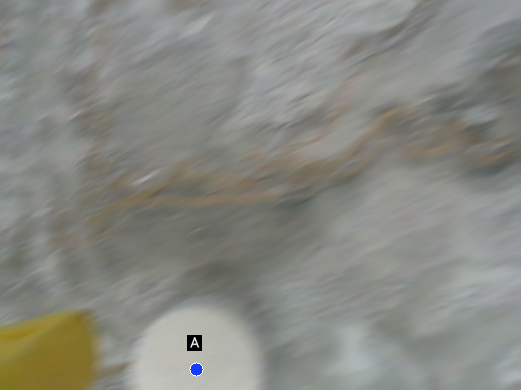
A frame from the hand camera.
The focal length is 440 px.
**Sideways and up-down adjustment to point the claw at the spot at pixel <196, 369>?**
The move is 3.5 cm to the left and 4.2 cm down.

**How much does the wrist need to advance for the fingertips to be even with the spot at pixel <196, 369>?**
Around 2.5 cm to go.

